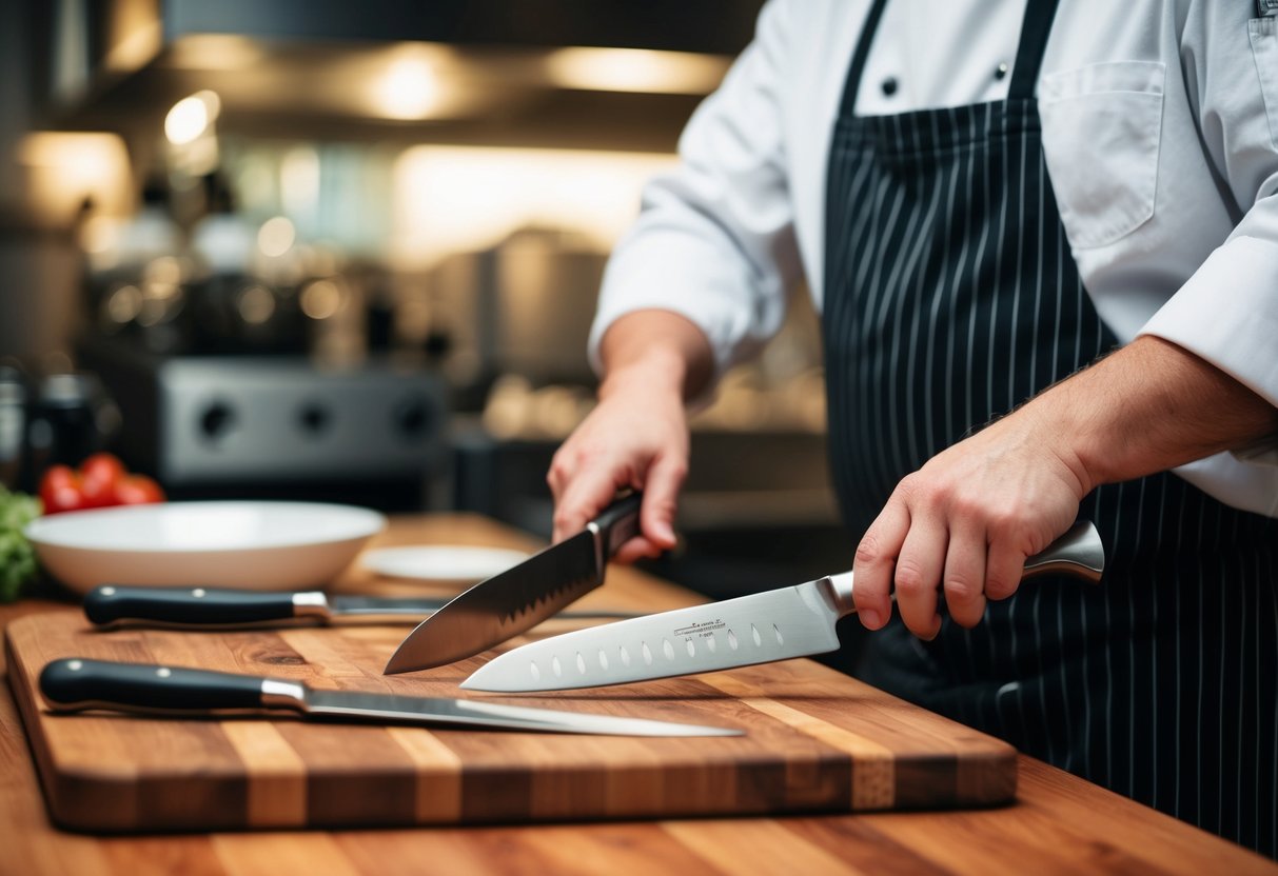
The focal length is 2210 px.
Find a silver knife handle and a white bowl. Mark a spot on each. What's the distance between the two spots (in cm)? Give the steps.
Silver knife handle: at (1047, 561), depth ≈ 106.2 cm
White bowl: at (203, 543), depth ≈ 145.2 cm
Difference in the image plane ≈ 48.2 cm
Depth difference = 145.2 - 106.2 = 39.0 cm
Distance = √(difference in the image plane² + depth difference²) = √(48.2² + 39.0²) = 62.0 cm
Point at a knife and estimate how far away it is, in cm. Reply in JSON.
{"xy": [311, 703], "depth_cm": 99.7}
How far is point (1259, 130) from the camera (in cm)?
111.3
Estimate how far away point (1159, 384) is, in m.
1.068
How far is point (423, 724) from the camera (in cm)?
100.2
